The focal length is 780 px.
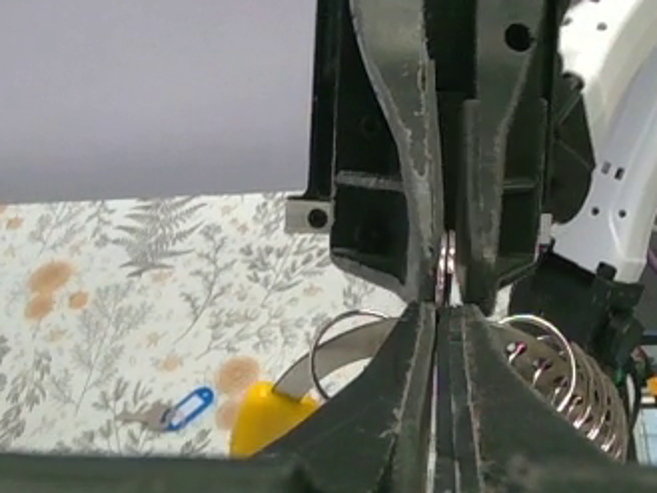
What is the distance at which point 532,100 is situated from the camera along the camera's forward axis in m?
0.21

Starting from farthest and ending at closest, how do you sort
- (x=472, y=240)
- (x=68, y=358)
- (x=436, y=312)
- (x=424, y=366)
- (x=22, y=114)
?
(x=22, y=114)
(x=68, y=358)
(x=472, y=240)
(x=436, y=312)
(x=424, y=366)

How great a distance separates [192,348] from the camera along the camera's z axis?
737 millimetres

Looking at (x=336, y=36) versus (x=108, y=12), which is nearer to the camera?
(x=336, y=36)

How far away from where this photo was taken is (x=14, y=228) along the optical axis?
3.044 feet

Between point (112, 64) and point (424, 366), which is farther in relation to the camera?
point (112, 64)

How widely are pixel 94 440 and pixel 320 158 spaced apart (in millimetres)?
525

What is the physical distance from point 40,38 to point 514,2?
75.4cm

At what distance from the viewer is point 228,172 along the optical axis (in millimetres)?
928

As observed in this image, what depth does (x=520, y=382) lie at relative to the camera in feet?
0.33

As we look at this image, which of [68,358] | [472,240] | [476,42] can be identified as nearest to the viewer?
[472,240]

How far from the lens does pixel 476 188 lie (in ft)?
0.55

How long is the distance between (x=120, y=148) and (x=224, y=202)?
147 millimetres

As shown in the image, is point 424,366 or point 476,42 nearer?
point 424,366

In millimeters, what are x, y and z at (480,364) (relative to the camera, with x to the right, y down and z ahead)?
(21, 16, 107)

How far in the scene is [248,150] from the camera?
90.3 centimetres

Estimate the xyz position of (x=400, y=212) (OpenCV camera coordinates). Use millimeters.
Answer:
(19, -9, 206)

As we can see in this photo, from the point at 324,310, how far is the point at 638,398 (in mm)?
301

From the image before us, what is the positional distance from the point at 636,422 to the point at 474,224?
1.562 feet

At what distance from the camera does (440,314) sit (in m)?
0.14

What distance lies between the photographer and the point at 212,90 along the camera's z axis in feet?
2.81

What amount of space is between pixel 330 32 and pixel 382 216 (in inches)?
2.39

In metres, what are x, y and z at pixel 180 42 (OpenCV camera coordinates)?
(-0.149, -0.210, 0.825)
